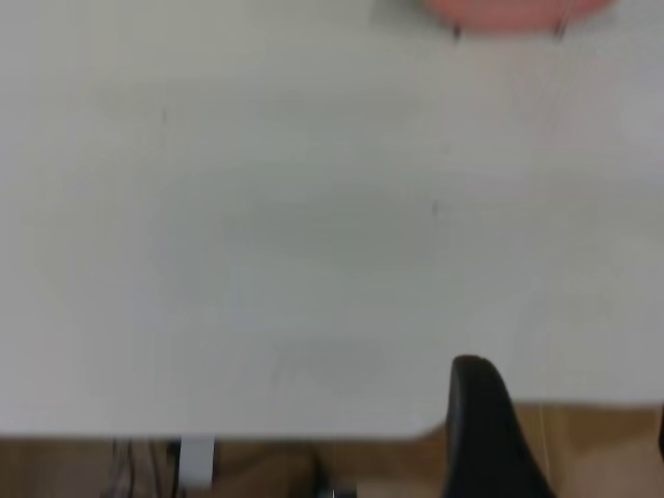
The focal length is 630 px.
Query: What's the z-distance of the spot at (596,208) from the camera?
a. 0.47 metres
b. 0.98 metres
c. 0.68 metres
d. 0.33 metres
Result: a.
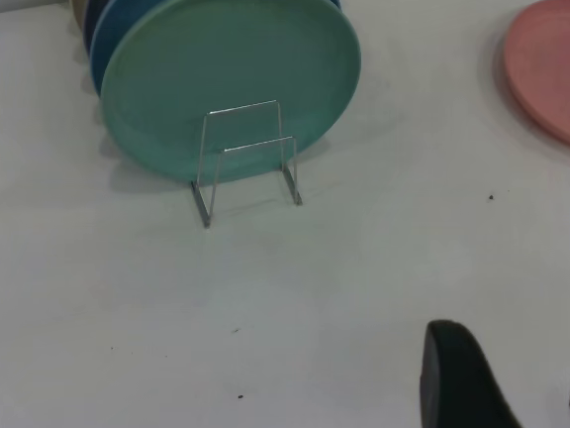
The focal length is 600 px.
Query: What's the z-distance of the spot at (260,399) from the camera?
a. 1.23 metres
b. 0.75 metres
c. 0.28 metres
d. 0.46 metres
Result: d.
